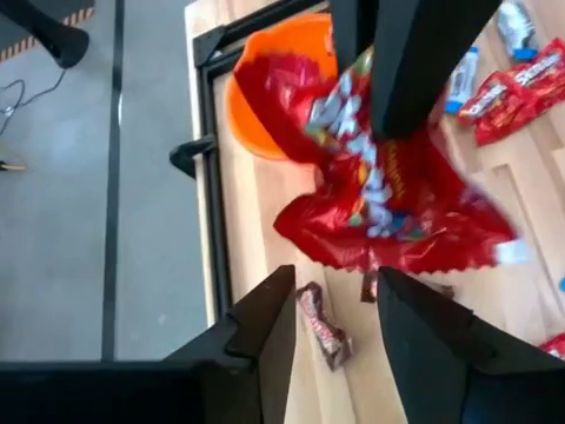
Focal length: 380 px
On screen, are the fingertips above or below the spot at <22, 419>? Above
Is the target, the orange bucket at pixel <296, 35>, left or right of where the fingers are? Left
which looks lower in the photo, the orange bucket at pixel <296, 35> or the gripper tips The gripper tips
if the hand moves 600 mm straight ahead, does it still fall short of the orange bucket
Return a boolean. False
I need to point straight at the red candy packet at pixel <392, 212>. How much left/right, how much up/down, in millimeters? 13 mm to the right; 22 mm up
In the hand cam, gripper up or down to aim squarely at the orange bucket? Up
